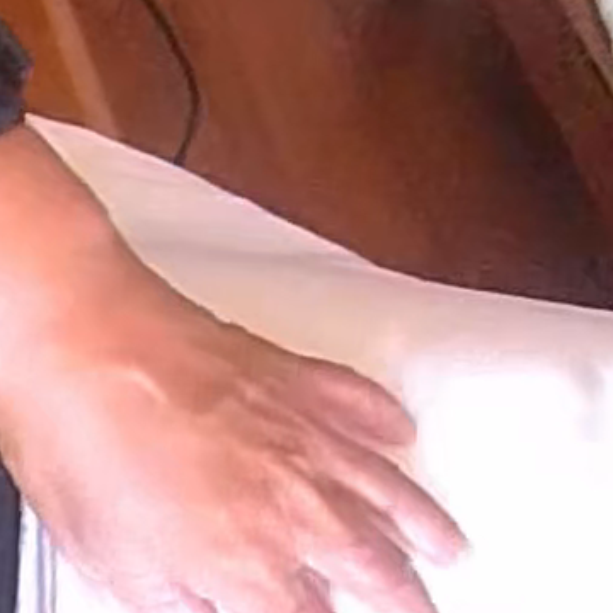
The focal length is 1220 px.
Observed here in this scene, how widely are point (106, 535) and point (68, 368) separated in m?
0.048

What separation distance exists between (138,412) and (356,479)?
0.079m

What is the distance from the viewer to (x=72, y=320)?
29.8 cm

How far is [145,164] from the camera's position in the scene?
0.539 metres

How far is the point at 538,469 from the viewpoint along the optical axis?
425 millimetres

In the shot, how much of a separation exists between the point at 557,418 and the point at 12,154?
22.7 centimetres

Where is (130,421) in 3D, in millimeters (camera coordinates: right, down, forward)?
(-45, 29, 308)

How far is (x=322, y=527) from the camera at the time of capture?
0.339 m

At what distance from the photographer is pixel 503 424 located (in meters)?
0.424

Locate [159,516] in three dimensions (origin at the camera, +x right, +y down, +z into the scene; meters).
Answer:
(-0.038, 0.054, 0.314)

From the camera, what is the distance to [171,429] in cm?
31.4

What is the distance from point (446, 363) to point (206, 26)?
33.27 inches

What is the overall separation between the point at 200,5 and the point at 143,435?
3.122 feet

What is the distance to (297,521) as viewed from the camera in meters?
0.333

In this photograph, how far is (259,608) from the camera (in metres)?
0.327

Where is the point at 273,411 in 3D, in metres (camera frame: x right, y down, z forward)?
(-0.009, 0.029, 0.339)

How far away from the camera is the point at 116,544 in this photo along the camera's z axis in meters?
0.319
